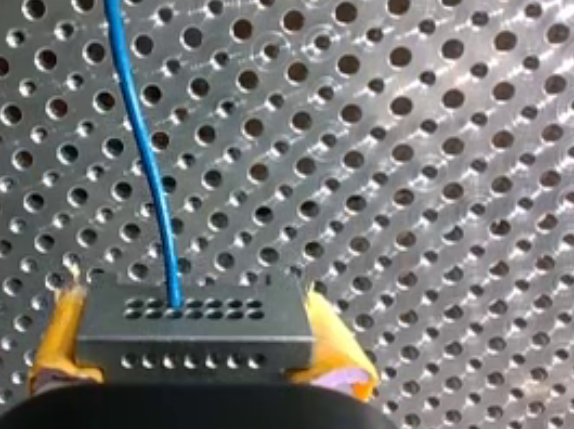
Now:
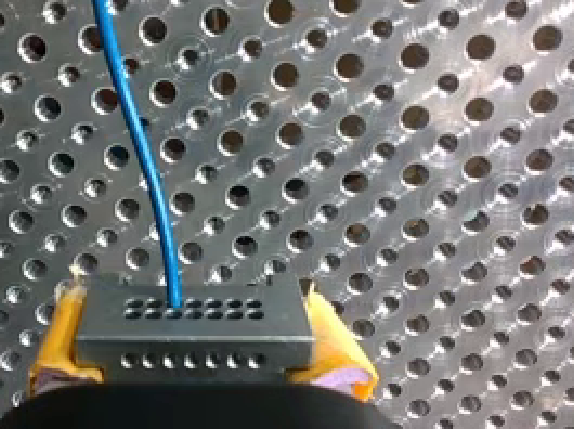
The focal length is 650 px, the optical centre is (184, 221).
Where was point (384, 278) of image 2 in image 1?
[381, 280]
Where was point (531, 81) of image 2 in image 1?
[493, 123]
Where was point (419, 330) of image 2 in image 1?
[409, 322]
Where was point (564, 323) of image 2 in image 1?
[526, 315]
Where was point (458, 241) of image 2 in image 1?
[439, 249]
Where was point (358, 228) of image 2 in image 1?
[359, 239]
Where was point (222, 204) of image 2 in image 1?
[250, 221]
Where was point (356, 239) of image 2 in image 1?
[358, 248]
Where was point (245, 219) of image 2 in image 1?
[269, 233]
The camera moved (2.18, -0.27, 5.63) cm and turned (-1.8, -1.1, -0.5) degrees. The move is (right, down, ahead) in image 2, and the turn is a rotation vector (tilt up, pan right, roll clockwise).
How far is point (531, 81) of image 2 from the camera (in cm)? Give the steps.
Match in image 1: (493, 123)
Lens distortion: small
With the camera's turn undone = (493, 123) rotated by (1.8, 1.1, 0.5) degrees = (511, 104)
Parallax in y = 104 - 81 = 23 px
Pixels from centre = 104 - 221 = -117 px
Depth = (focal length × move down - pixels from centre × move ahead) / parallax = (650 × (-0.27) - (-117) × 5.63) / 23 = (-175.5 - (-658.71)) / 23 = 483.21 / 23 = 21.0 cm
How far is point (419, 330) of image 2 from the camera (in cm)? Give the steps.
Match in image 1: (409, 322)
Lens distortion: small
With the camera's turn undone = (409, 322) rotated by (1.8, 1.1, 0.5) degrees = (421, 304)
Parallax in y = 304 - 330 = -26 px
Pixels from centre = 304 - 221 = 83 px
Depth = (focal length × move down - pixels from centre × move ahead) / parallax = (650 × (-0.27) - 83 × 5.63) / (-26) = (-175.5 - 467.29) / (-26) = -642.79 / (-26) = 24.7 cm
